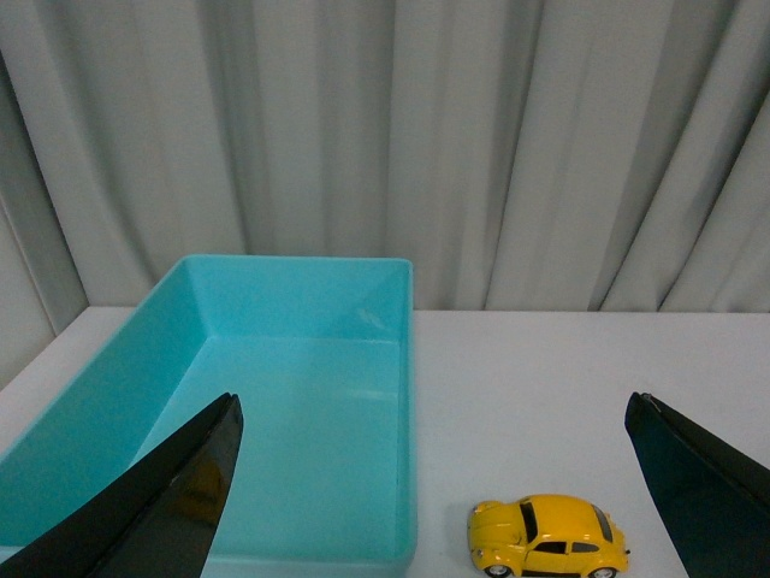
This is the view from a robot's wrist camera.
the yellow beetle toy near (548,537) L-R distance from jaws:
96 millimeters right.
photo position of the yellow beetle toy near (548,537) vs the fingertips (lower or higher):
Lower.
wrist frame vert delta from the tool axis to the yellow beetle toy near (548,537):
217 millimeters down.
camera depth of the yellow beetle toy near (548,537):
305 millimeters.
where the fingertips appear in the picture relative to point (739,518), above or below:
Above.
